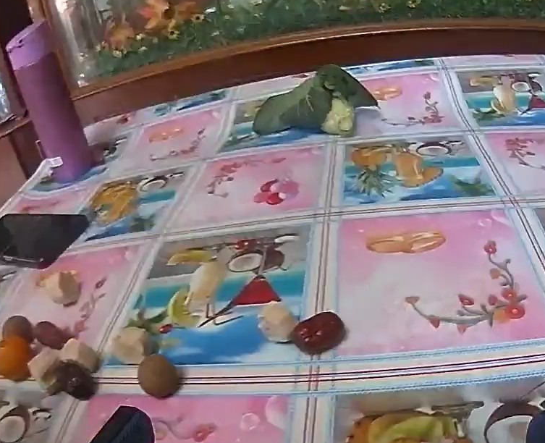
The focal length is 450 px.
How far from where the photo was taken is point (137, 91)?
1.389 metres

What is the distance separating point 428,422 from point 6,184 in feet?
5.683

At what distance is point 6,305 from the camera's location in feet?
1.142

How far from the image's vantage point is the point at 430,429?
0.174 m

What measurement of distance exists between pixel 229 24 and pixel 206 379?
1316 mm

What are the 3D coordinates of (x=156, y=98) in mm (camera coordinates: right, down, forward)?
(-385, -408, 1394)

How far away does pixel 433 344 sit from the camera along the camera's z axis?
0.703ft

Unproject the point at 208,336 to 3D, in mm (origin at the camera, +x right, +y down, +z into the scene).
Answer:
(-40, 68, 259)

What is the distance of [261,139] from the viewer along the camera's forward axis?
0.512m

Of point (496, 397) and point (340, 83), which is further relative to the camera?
point (340, 83)

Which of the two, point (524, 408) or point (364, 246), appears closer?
point (524, 408)

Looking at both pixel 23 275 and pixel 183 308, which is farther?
pixel 23 275

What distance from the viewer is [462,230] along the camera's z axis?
29.0cm

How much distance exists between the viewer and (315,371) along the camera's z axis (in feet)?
0.718

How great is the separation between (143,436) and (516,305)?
0.210m

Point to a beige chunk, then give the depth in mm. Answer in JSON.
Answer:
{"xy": [280, 321], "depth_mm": 231}

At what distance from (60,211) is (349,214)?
13.75 inches

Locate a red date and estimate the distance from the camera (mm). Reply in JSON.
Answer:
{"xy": [317, 333], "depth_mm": 224}

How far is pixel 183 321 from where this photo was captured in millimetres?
276
